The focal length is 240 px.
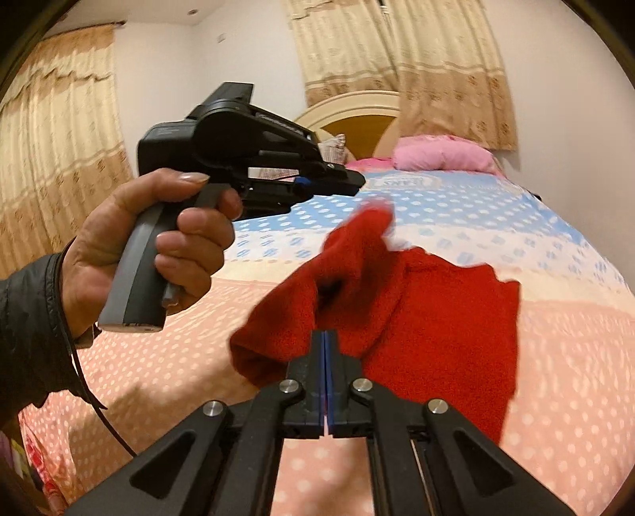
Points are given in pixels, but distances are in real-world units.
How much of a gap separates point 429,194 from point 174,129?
69.8cm

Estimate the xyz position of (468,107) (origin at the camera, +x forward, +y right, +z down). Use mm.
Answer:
(1055, 931, -1050)

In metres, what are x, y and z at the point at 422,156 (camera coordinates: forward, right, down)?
(1.006, 0.490, -0.565)

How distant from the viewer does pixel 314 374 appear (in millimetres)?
85

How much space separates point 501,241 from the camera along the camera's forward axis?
1.104 feet

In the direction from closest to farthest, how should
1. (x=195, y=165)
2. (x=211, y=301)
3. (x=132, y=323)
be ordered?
(x=132, y=323), (x=195, y=165), (x=211, y=301)

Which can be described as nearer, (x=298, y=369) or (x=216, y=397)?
(x=298, y=369)

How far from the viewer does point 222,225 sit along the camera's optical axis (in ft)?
0.377

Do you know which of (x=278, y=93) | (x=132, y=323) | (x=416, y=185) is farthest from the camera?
(x=278, y=93)

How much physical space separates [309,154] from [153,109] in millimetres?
2209

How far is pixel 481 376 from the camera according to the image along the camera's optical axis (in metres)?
0.144

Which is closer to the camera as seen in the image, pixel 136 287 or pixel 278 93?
pixel 136 287

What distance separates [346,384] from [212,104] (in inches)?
5.49

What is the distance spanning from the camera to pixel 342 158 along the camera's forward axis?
149.2 centimetres

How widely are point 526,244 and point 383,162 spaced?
1.242 m

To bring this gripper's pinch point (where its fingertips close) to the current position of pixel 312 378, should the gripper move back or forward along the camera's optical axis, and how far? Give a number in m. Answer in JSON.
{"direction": "back", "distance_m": 0.046}

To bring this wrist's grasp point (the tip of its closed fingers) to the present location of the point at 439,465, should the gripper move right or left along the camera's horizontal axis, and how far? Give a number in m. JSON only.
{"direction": "right", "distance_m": 0.030}

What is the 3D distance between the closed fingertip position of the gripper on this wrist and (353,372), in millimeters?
44

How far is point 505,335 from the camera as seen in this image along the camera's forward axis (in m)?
0.166

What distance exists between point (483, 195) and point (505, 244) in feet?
1.163

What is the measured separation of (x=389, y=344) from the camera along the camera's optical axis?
0.674ft

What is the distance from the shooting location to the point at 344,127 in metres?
1.484

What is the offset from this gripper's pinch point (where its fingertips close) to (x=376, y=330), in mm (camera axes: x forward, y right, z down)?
(83, 49, 14)

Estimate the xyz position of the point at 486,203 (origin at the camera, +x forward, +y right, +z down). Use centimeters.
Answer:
(51.3, 43.7, -18.5)

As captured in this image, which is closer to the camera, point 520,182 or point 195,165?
point 195,165

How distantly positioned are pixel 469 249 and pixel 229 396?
0.378 metres

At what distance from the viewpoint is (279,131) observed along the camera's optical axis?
0.373 feet
